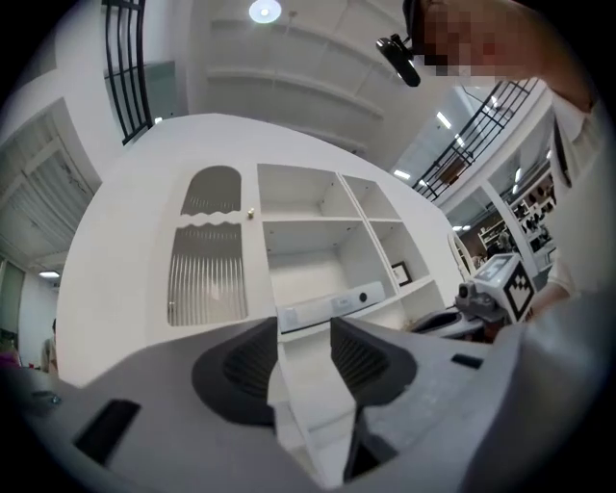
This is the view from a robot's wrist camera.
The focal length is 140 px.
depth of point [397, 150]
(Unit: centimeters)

around 412.7 centimeters

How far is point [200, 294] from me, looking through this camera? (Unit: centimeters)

around 27.1 centimeters

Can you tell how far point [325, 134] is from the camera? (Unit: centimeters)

around 421.5 centimeters

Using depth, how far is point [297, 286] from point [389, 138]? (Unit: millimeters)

around 6225 millimeters

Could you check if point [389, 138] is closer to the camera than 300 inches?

yes

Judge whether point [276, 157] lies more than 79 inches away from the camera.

no

